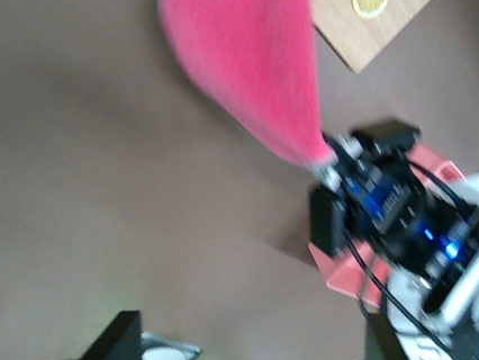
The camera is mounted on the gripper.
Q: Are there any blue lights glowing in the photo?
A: Yes, there are blue lights glowing on the black device at the right.
Q: Approach-axis distance from fingertips to the cloth at (244, 54), please. In millimeters, please. A rough figure will do. Leave out the unit.
A: 209
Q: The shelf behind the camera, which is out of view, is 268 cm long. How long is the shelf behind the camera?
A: 268 cm
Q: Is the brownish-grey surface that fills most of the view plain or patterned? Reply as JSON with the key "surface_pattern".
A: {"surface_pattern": "plain"}
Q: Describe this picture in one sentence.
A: A robot arm with black parts, cables and blue lights is next to a bright pink piece of fabric above a plain brownish-grey surface, with the corner of a wooden board at the top.
Q: how to center the jaws on the cloth at (244, 54)? left or right, up or down, how much
In millimeters, please. A rough figure will do. Leave out the unit. Positive means right and down.
A: -21, -133
